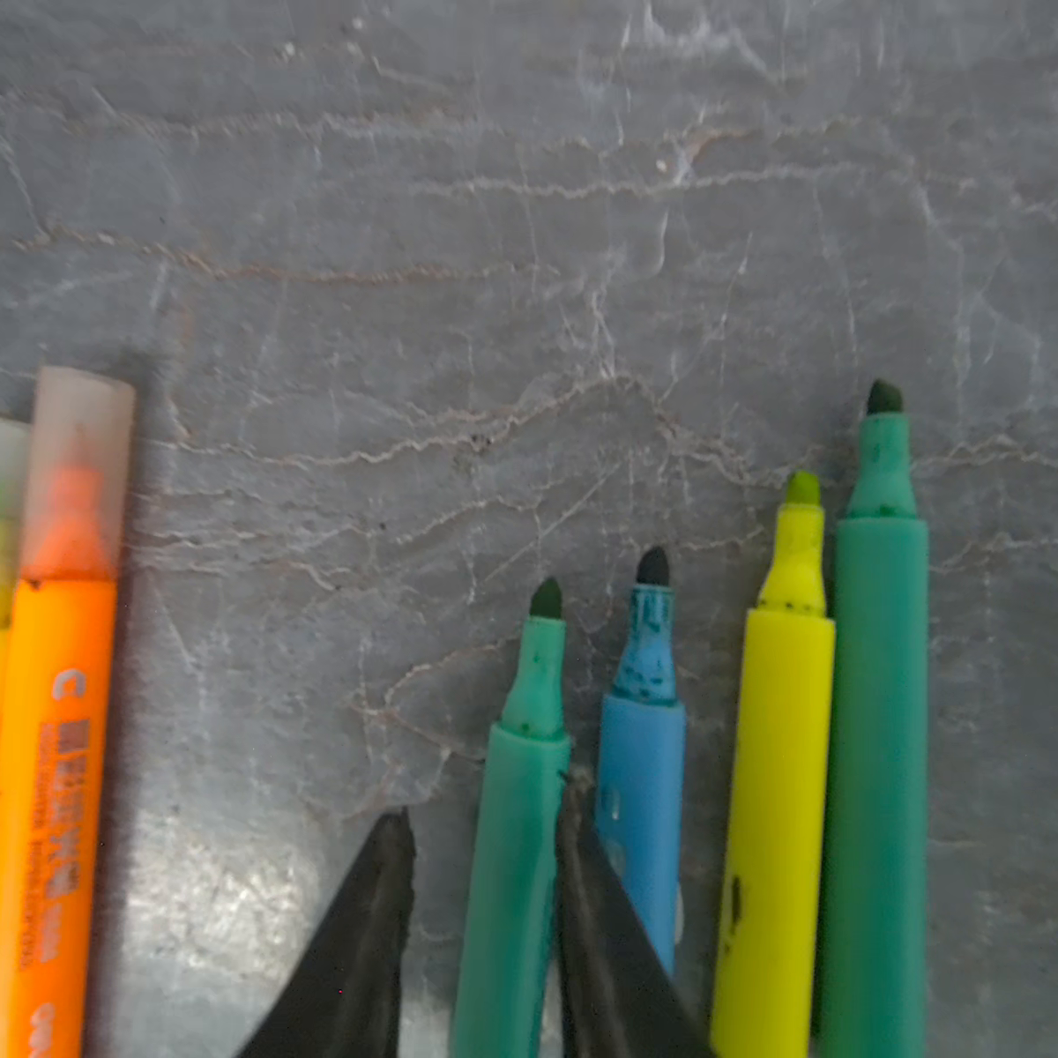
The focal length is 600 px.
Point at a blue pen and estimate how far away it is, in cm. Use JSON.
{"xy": [642, 740], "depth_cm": 10.5}
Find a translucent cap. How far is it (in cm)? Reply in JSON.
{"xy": [83, 406], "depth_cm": 10.7}
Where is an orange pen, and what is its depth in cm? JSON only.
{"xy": [41, 846], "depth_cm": 9.8}
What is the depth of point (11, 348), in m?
0.12
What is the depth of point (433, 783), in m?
0.11
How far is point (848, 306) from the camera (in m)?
0.13
